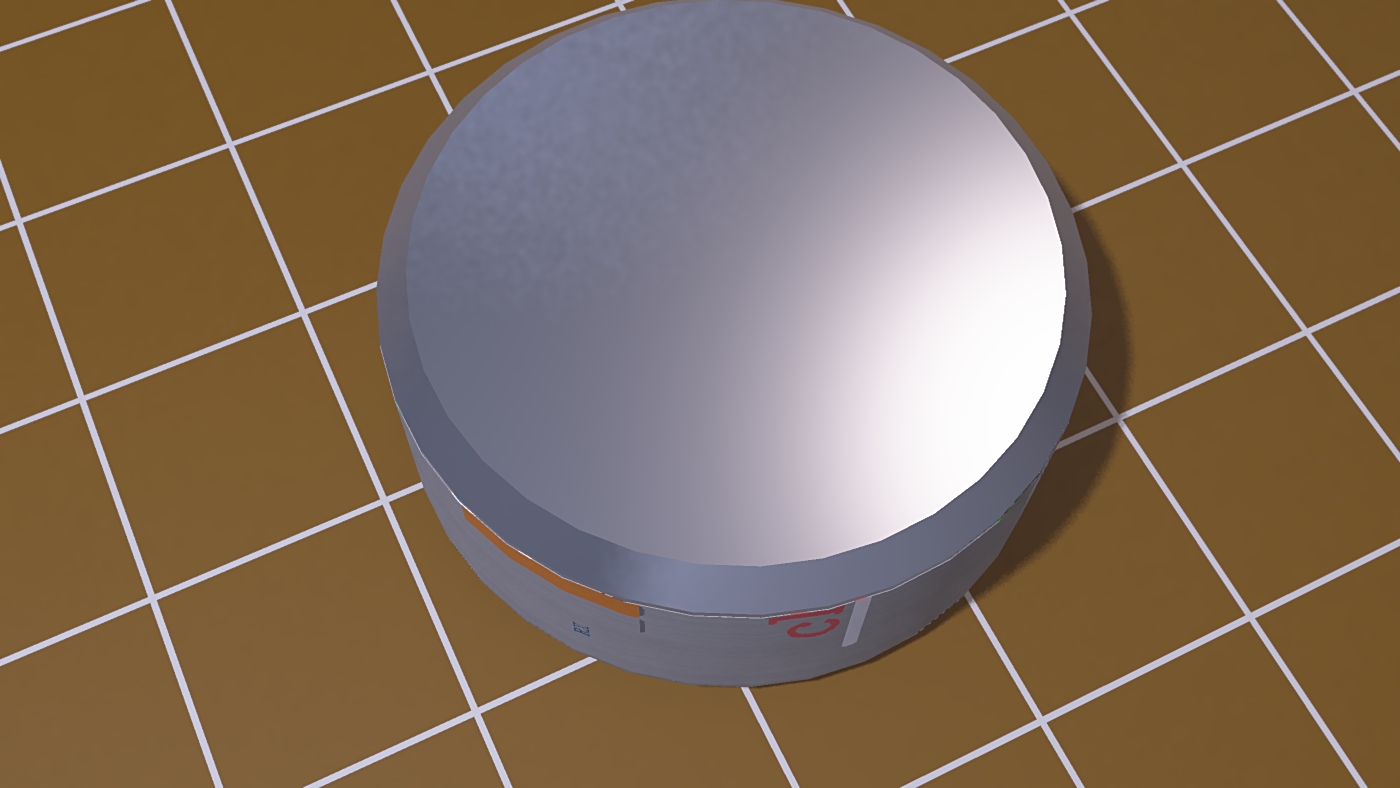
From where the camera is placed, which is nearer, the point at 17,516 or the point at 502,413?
the point at 502,413

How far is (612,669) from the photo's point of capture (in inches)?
7.96

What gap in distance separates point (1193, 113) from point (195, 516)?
0.509 feet

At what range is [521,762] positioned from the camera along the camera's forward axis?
197 millimetres

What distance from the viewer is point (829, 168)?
0.639 ft

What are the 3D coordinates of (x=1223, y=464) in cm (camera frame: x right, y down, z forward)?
(7.0, 0.9, 21.7)

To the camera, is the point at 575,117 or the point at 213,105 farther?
the point at 213,105

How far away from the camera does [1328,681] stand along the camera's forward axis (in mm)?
203

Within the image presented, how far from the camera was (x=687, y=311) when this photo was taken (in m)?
0.185

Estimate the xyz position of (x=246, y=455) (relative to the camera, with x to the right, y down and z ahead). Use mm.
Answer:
(-60, 8, 214)

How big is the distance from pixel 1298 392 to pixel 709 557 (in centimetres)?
9.7

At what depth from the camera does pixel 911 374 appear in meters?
0.182

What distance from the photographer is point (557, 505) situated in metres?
0.174

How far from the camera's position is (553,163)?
0.637ft

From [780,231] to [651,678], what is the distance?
58 millimetres

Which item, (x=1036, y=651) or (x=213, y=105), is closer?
(x=1036, y=651)

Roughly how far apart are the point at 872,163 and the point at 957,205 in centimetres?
1.2
